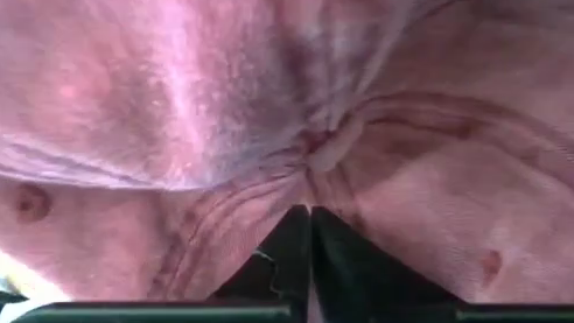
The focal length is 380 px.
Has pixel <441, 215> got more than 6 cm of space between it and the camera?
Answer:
Yes
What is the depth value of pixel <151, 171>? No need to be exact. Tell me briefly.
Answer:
13 cm.
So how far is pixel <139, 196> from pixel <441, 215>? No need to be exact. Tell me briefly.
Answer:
roughly 11 cm
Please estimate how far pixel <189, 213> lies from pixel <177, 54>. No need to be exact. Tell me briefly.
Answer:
Around 6 cm, point to point.
